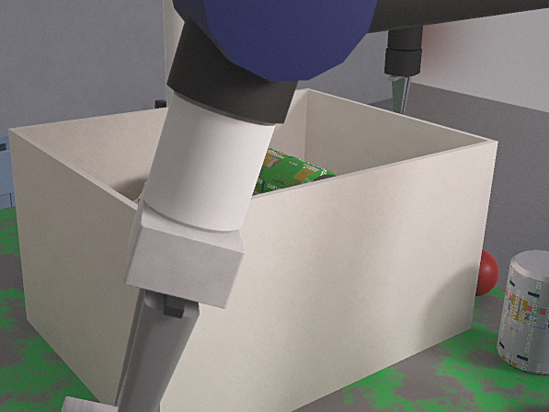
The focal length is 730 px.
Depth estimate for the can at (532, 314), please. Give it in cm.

Close to 72.4 centimeters.

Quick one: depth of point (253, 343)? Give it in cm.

Looks like 61.8 centimeters.

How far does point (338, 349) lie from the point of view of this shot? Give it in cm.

Close to 69.3 centimeters.

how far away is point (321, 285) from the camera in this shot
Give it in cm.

Maybe 65.0 centimeters.

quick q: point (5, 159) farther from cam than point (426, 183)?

Yes.

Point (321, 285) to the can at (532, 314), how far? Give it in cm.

That's roughly 22.9 centimeters.

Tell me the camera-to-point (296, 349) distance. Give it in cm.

The depth is 65.6 centimeters.

